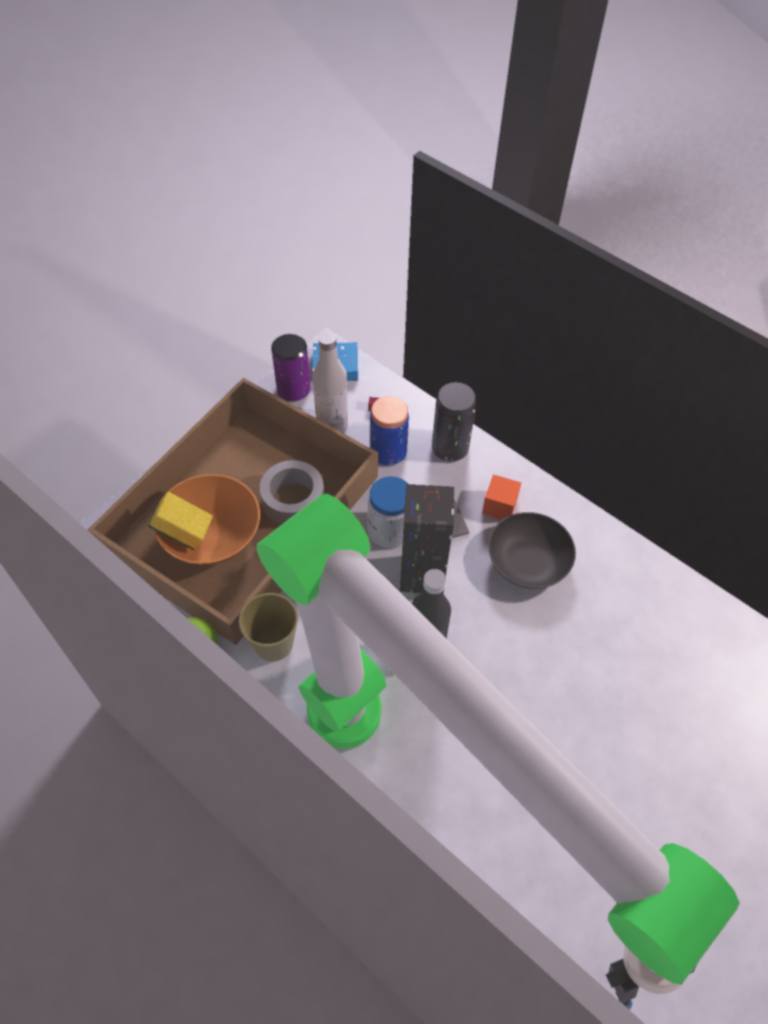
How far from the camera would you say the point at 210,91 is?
3287mm

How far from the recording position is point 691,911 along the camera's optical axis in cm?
82.1

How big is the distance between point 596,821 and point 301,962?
1.097 meters

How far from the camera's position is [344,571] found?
3.085ft

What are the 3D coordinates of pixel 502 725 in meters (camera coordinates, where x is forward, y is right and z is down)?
(0.888, 0.119, 0.215)

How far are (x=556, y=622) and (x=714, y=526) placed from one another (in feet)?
1.831

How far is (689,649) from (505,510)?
1.226 ft

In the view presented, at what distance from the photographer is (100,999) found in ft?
5.501

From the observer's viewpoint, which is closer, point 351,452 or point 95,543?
point 95,543

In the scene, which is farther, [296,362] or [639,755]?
[296,362]

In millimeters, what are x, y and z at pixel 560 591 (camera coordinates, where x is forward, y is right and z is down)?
(1471, 294, 133)

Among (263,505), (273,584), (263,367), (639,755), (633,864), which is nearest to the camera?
(633,864)

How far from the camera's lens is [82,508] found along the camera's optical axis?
2278 mm

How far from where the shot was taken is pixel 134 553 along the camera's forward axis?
1495 mm

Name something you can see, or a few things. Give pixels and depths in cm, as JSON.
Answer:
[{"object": "bowl", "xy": [531, 550], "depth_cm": 150.8}, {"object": "jar", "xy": [386, 511], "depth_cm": 141.8}]

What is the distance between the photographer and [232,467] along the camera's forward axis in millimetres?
1595

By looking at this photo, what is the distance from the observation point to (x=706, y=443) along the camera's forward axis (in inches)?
65.69

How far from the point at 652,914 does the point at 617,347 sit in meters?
1.101
